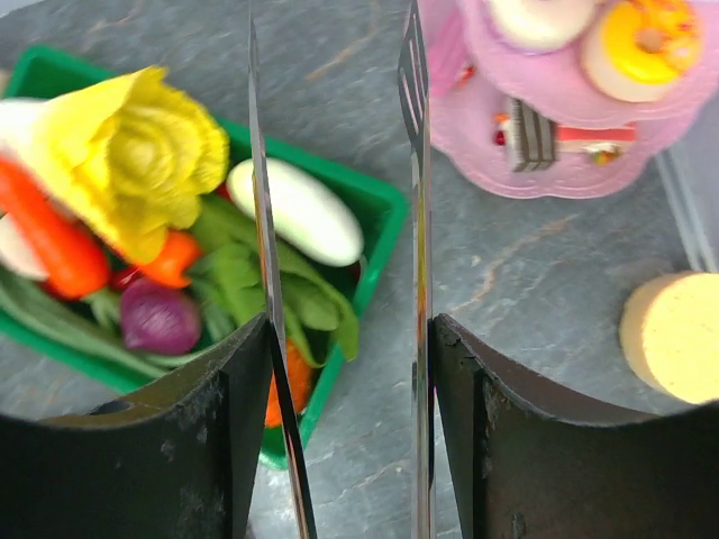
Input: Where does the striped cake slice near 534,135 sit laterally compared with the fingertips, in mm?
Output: right: 160 mm
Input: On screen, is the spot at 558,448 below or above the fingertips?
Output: below
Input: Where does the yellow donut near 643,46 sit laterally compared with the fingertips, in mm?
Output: right: 187 mm
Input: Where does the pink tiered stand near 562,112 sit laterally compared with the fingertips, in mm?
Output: right: 143 mm
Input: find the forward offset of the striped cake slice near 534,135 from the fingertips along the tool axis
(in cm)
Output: 25.1 cm
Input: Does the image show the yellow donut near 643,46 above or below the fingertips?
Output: above
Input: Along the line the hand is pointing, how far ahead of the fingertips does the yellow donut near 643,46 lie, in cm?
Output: 20.4 cm
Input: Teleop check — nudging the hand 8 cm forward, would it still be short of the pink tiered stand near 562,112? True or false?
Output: true
